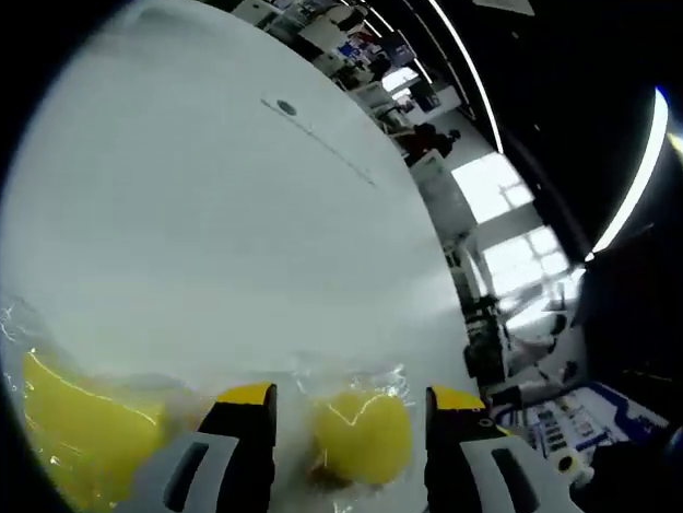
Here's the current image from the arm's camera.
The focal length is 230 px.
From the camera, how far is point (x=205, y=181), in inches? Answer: Looks like 5.9 inches.
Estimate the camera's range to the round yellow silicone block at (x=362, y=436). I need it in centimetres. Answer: The round yellow silicone block at (x=362, y=436) sits about 11.2 centimetres away.
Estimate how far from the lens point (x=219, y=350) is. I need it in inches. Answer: I'd estimate 4.4 inches.
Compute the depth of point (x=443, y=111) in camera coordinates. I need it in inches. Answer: Depth: 179.6 inches.
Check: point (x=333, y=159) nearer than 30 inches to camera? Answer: yes
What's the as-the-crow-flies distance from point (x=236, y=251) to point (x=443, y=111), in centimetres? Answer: About 631.1 centimetres.
